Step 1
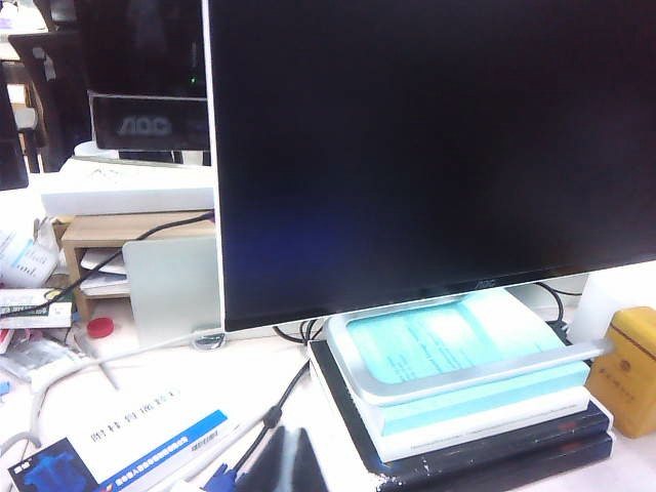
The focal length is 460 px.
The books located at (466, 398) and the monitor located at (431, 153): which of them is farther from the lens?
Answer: books
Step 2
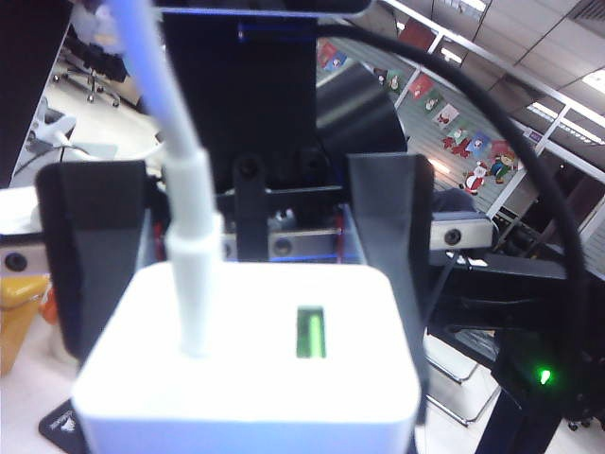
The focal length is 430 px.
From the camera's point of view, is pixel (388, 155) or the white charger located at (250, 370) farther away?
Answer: pixel (388, 155)
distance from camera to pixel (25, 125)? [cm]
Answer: 41.2
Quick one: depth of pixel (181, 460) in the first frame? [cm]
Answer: 47.7
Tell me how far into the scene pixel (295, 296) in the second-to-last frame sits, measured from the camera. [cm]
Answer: 40.2
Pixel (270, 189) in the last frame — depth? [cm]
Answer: 16.2
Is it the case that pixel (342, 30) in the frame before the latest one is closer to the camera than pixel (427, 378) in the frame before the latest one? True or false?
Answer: True.
